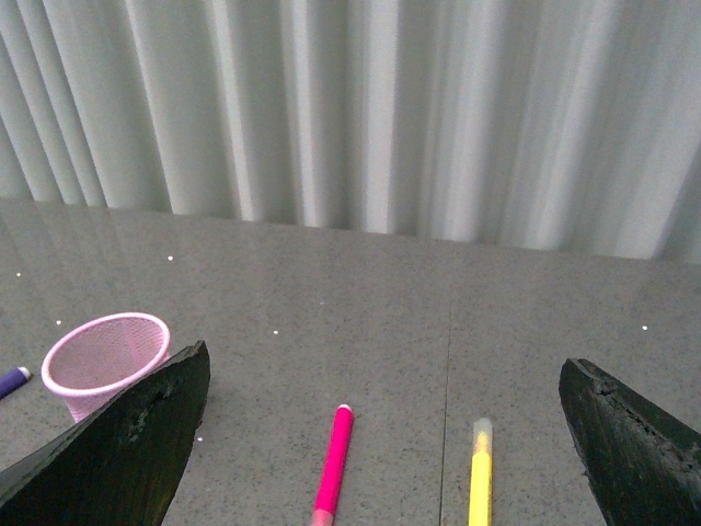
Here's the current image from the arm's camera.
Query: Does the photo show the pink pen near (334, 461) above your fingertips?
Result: No.
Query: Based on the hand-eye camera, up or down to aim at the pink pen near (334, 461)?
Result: Down.
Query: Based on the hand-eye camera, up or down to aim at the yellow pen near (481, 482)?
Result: Down.
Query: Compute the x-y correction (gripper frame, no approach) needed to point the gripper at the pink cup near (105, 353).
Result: Left by 21.3 centimeters / down by 17.3 centimeters.
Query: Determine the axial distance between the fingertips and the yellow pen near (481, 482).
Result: 12.2 centimeters.
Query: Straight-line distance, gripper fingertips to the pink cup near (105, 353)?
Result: 34.0 centimeters.
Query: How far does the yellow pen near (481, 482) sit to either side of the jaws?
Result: Right by 8.8 centimeters.
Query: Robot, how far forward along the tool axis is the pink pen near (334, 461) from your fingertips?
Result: 14.3 centimeters.
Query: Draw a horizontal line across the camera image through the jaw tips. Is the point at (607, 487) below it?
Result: Yes.
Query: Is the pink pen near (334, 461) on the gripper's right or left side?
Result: Left.
